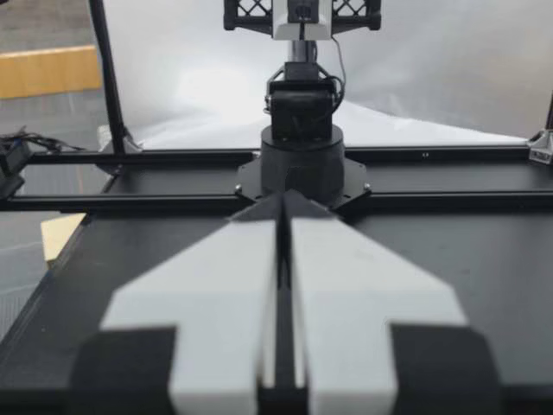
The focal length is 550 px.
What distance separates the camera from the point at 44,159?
950mm

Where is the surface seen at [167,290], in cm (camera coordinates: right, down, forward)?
(-1.4, 1.0, 7.1)

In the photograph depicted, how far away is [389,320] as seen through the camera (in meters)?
0.064

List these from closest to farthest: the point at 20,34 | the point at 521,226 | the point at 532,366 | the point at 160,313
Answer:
1. the point at 160,313
2. the point at 532,366
3. the point at 521,226
4. the point at 20,34

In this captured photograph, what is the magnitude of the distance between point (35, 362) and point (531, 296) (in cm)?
52.8

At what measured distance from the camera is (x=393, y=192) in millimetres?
806

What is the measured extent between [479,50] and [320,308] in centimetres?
107.8

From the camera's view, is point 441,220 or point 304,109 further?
point 441,220

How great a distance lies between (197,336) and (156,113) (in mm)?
1056

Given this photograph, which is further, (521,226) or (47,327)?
(521,226)

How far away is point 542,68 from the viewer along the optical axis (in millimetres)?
1014

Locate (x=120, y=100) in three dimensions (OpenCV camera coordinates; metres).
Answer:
(-0.294, -0.220, 1.054)

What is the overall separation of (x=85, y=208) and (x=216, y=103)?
36.6 cm

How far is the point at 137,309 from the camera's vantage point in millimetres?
67

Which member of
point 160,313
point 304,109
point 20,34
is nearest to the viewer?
point 160,313

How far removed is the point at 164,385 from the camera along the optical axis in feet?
0.186

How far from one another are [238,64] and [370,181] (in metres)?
0.356

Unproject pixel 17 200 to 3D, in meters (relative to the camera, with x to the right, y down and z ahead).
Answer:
(-0.385, -0.023, 0.827)

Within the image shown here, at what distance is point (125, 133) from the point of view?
40.67 inches

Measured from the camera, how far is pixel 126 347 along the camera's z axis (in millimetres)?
61

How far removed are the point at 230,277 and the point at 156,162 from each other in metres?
0.933

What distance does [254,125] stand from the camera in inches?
43.21

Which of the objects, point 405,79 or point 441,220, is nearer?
point 441,220
